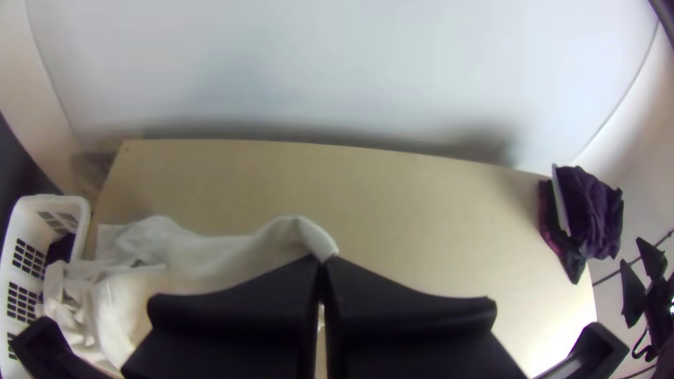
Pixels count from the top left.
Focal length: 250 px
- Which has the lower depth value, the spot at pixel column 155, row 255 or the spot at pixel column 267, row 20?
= spot at pixel column 155, row 255
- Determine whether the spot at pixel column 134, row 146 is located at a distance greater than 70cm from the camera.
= no
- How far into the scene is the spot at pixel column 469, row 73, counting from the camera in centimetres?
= 45.5
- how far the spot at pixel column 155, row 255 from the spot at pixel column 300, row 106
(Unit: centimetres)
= 40.1
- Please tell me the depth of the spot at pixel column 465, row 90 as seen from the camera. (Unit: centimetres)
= 49.8
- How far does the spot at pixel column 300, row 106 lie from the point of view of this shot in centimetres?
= 51.8
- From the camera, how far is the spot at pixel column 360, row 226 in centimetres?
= 39.3
